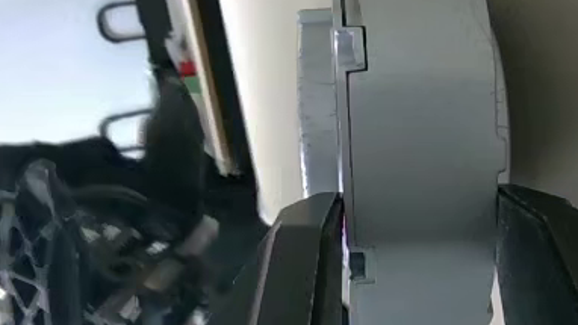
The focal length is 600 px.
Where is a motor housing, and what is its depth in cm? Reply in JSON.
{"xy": [421, 129], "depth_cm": 9.1}
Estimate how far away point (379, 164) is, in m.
0.093
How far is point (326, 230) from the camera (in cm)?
8.4
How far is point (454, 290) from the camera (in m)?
0.101
